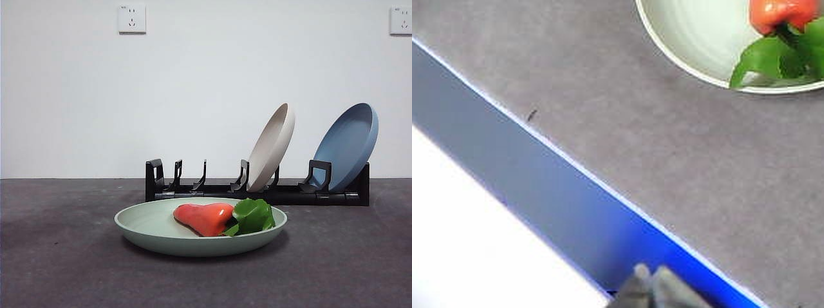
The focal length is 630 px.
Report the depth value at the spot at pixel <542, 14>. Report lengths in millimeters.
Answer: 465 mm
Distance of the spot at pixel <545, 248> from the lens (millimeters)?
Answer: 402 mm
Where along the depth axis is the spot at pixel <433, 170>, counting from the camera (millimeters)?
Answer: 457 mm
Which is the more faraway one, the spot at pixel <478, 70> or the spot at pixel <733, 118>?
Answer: The spot at pixel <478, 70>
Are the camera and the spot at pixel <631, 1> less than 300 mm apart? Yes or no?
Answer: No
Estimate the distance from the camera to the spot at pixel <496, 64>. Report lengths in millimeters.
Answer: 463 mm
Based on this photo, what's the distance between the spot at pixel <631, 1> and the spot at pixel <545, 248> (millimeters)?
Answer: 179 mm
